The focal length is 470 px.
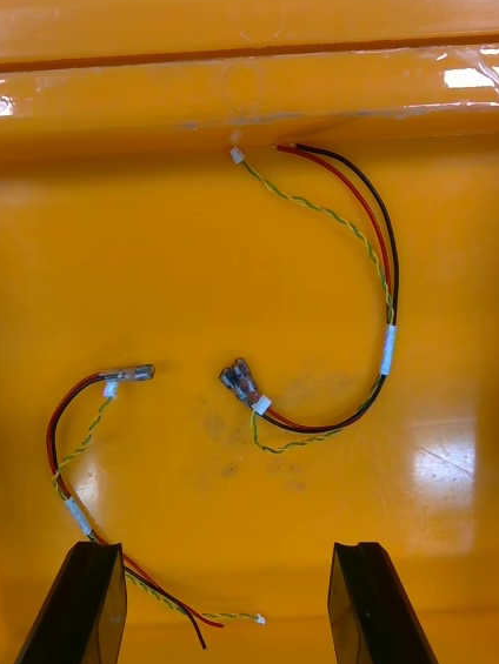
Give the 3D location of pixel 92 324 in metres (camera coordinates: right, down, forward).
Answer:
(-0.071, -0.003, 0.208)

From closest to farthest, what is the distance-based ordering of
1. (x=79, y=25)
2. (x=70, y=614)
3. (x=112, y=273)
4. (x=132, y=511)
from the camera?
1. (x=70, y=614)
2. (x=79, y=25)
3. (x=112, y=273)
4. (x=132, y=511)

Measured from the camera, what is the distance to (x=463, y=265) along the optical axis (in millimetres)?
209

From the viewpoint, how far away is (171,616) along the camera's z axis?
0.273 meters

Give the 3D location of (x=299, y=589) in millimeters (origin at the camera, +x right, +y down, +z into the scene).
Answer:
(29, 150, 270)

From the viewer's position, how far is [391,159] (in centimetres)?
19.1

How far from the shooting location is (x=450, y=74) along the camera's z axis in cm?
12.3

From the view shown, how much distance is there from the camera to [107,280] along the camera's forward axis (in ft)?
0.660

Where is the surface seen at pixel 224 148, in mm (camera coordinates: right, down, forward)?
(-10, -73, 184)

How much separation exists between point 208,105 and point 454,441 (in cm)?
20.2

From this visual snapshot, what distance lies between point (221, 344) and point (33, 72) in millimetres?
129

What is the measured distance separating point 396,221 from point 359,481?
0.134 m

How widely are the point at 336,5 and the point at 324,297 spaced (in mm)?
115

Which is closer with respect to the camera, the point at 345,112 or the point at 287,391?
the point at 345,112

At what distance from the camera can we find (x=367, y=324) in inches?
8.49

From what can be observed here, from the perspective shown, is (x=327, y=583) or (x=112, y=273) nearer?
(x=112, y=273)

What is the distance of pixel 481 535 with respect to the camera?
0.263 meters

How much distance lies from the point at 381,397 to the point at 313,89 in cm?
15.1

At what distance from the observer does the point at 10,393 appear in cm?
21.8

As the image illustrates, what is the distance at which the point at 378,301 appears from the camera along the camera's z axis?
0.212m

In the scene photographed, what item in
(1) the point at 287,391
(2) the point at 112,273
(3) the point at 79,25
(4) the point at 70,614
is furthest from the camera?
(1) the point at 287,391

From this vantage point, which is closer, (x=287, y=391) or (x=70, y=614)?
(x=70, y=614)

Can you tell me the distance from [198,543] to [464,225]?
20.9cm
